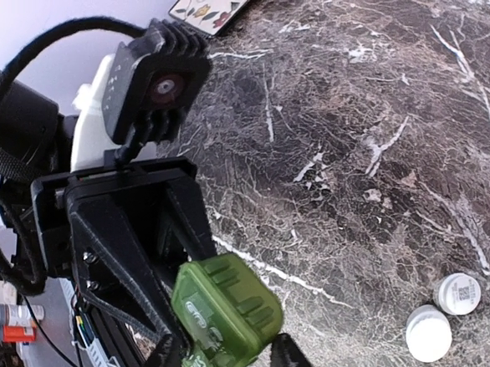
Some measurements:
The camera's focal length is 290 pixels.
1. Quick one: is the bottle at pixel (458, 294) leftward of the tool tip?
(a) No
(b) Yes
(a)
2. How far does the hand need to go straight ahead to be even with the bottle at pixel (458, 294)?
(a) 1.3 inches
(b) 0.7 inches
(a)
3. What distance is the green pill organizer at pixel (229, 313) from the camera at?
(a) 0.4 inches
(b) 3.4 inches
(c) 0.9 inches
(d) 1.7 inches
(b)
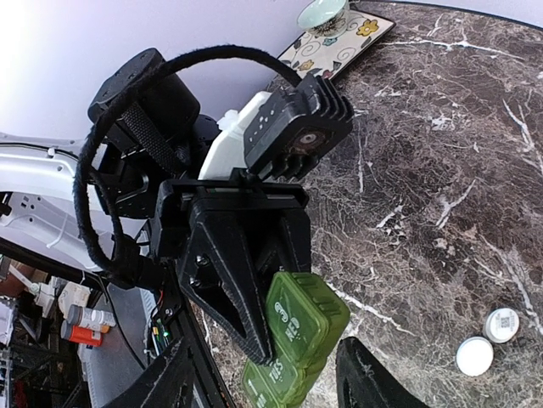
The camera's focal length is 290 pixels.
4. Quick one: is the green pill organizer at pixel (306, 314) leftward of the tool tip?
(a) No
(b) Yes
(a)
5. How far does the hand need to go straight ahead to be even with the green pill organizer?
0.8 inches
